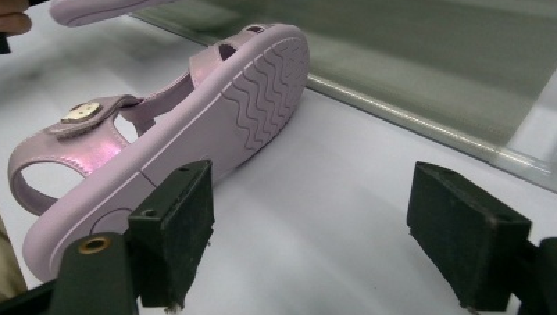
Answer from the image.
Compare the spot at (503, 303) with the spot at (482, 78): which one is closer to the camera? Tell me briefly.
The spot at (503, 303), I think.
Compare the spot at (520, 4) with the spot at (413, 208): which one is closer to the camera? Tell me briefly.
The spot at (413, 208), I think.
Compare the spot at (156, 231) with the spot at (538, 210): which one is closer to the camera? Tell me briefly.
The spot at (156, 231), I think.
The spot at (304, 217) is less than 30 cm from camera, true? Reply YES or NO.
YES.
What's the straight distance from the spot at (520, 4) over to the spot at (538, 210) in centimeters? Answer in a sentence.
It comes to 23.4 cm.
What is the true 3D distance from the spot at (156, 231) to the spot at (503, 303) in centimeters? Tell me briefly.
Best guess: 8.3 cm.
Straight-line distance, the spot at (482, 78) to the spot at (413, 208) in centimeters? Tell me briefly.
16.1 cm
